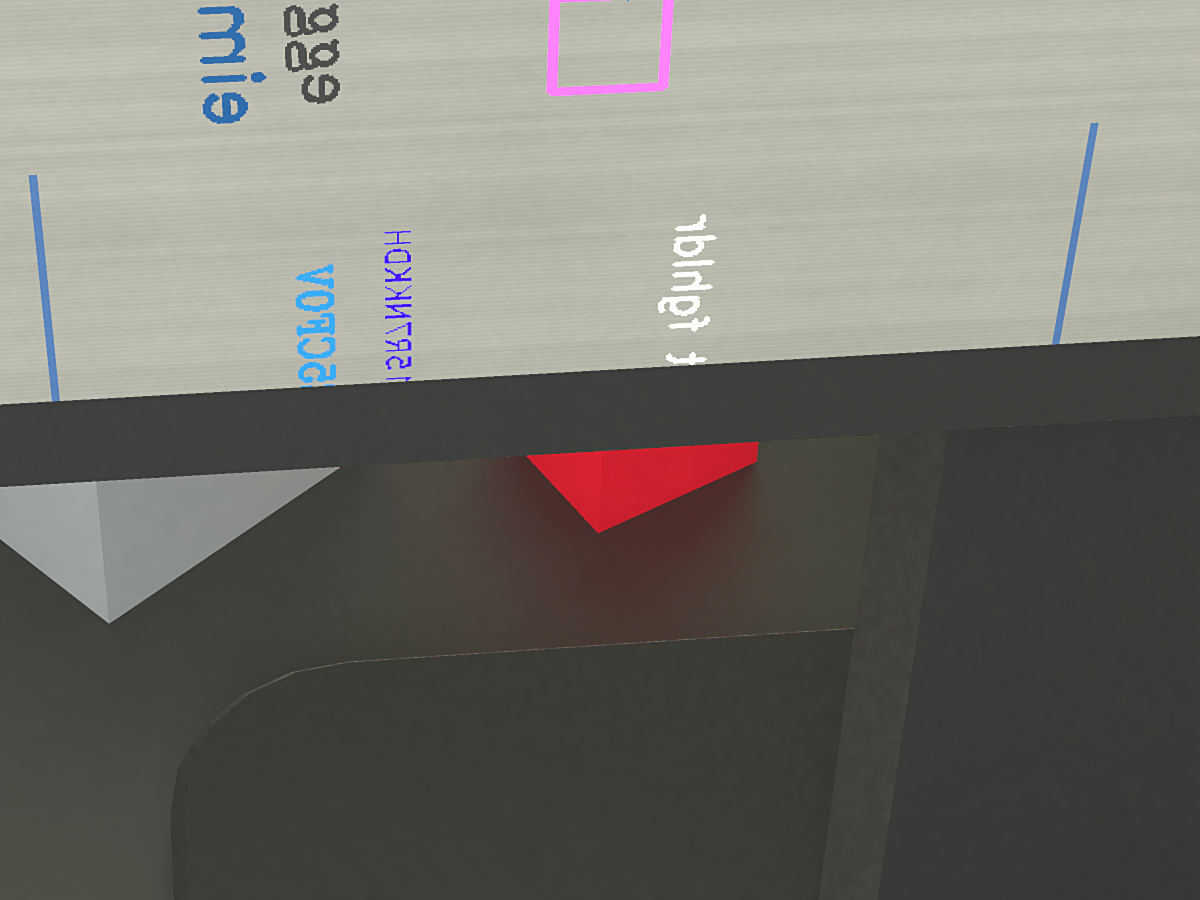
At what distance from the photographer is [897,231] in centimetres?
30.5

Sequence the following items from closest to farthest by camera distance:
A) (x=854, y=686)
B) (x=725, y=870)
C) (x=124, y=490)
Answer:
(x=854, y=686) < (x=725, y=870) < (x=124, y=490)

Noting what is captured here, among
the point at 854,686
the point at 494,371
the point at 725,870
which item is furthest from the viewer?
the point at 725,870

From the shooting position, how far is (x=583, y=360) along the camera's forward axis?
0.311 m

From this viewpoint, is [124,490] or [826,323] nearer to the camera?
[826,323]

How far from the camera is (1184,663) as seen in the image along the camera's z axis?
0.367m

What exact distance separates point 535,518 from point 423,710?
51mm

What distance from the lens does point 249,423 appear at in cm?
31.2

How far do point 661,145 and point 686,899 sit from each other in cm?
16.5

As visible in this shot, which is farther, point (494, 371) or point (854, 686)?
point (854, 686)

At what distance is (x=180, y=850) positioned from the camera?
1.441 feet

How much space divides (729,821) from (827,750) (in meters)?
0.019

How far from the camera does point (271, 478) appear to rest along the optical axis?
494 mm

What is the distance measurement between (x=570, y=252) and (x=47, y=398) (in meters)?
0.050

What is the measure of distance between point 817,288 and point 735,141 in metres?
0.020

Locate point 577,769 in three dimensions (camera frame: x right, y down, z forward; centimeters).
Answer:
(-0.3, 4.3, 45.1)

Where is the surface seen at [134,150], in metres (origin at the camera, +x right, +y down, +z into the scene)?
(-0.040, -0.026, 0.287)

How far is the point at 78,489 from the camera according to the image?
1.529ft

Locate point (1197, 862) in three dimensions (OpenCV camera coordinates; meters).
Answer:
(0.070, 0.049, 0.392)

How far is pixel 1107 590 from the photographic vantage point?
1.171ft

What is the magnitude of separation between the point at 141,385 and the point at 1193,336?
0.329ft

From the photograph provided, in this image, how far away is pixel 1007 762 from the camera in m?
0.375
